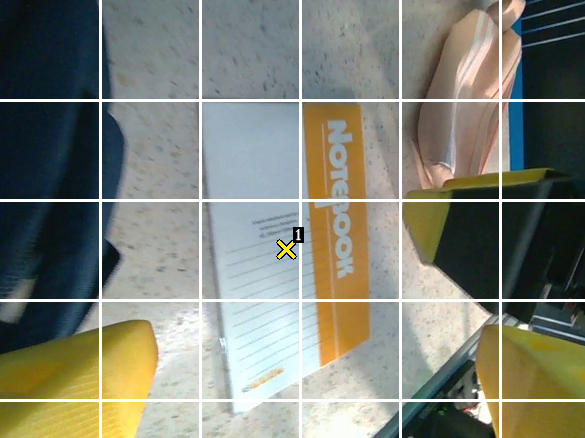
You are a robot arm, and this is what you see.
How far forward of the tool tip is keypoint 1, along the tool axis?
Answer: About 152 millimetres, forward only.
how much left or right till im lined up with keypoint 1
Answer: Looks like 21 millimetres left.
